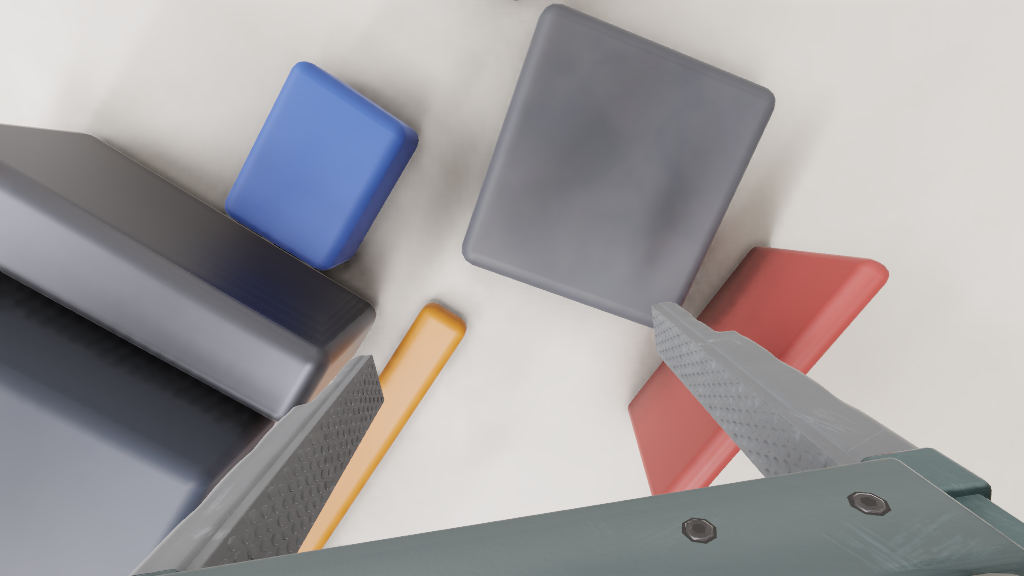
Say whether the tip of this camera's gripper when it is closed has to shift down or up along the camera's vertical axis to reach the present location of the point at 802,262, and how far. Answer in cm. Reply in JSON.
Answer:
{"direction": "up", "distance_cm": 4.4}

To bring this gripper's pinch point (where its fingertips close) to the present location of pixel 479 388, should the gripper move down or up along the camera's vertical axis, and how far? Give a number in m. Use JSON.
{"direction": "down", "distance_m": 0.044}

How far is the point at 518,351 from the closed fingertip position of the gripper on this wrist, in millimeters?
116

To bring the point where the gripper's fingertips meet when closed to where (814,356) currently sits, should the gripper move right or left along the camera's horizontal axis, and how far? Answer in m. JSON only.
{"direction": "right", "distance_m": 0.129}

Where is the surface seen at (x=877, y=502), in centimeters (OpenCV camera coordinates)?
(5.1, 3.0, 6.3)

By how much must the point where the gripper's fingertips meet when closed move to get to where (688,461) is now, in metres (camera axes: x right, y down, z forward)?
(0.082, 0.052, 0.006)

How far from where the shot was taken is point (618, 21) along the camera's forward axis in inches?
10.69

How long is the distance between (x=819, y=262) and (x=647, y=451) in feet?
0.44

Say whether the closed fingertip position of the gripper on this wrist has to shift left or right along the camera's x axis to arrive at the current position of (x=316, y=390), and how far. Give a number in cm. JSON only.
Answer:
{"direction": "left", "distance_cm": 10.5}

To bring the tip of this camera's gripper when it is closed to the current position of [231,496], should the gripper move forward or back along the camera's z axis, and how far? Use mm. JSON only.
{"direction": "back", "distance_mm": 93}

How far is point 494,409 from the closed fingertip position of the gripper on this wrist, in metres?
0.14

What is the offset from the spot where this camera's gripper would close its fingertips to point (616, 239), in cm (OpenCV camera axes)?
(5.9, -5.8, 5.1)

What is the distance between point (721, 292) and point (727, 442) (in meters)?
0.13

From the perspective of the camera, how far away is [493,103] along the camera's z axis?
282 millimetres

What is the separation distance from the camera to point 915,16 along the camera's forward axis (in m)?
0.27

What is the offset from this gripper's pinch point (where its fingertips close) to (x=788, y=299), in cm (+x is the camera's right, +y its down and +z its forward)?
(13.6, -2.5, 1.5)

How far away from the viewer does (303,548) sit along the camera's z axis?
342mm

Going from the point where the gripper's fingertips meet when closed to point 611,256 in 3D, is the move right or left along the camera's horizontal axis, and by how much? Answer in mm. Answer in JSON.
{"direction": "right", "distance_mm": 57}

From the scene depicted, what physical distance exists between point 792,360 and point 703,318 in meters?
0.11

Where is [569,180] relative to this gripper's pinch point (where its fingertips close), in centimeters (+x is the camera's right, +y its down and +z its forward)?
(3.1, -9.1, 4.4)
